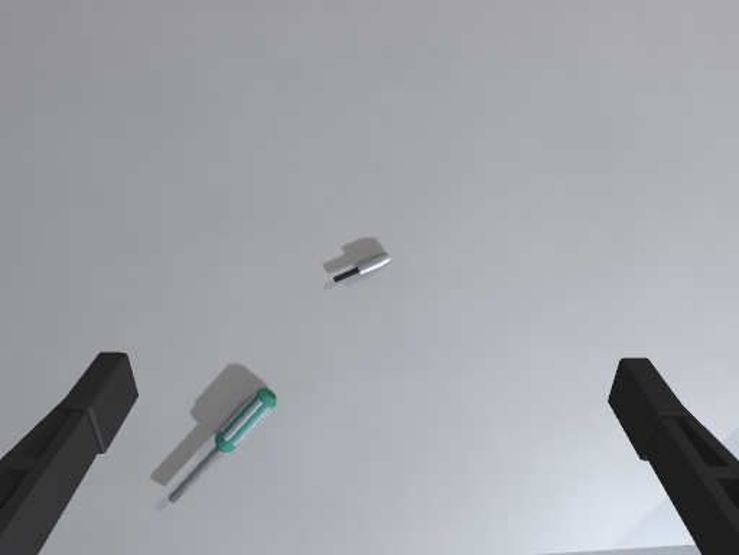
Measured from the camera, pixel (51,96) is 32.0 centimetres away.
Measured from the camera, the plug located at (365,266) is 34.1 centimetres away.
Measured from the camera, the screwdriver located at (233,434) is 35.0 centimetres away.
